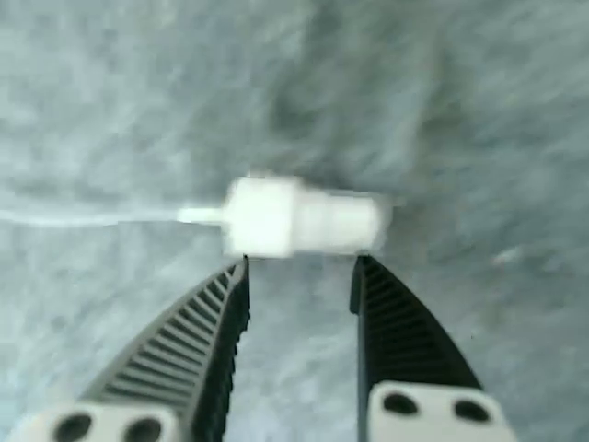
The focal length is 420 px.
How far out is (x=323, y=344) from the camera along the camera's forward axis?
13.3cm

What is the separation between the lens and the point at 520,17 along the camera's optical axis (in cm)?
10.2

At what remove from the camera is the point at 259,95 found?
110mm

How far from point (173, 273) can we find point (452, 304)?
0.085m

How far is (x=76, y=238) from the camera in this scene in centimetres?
12.5

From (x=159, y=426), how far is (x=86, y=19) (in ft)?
0.324

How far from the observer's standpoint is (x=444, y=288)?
0.409 feet

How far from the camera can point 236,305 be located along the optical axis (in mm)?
110

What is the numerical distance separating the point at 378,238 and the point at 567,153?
54mm

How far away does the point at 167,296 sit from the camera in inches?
5.12

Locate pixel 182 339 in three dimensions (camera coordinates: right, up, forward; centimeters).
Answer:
(-2.3, -2.7, 9.3)

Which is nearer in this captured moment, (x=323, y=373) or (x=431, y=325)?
(x=431, y=325)

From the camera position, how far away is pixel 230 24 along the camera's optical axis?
0.348 ft

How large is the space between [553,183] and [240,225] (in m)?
0.086

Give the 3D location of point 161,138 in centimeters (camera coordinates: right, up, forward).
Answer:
(-3.4, 2.2, 11.5)

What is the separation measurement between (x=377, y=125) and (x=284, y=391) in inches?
3.59

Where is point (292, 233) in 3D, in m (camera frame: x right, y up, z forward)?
(0.002, -0.004, 0.115)

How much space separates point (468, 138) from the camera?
11.1cm

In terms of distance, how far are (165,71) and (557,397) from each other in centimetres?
15.7
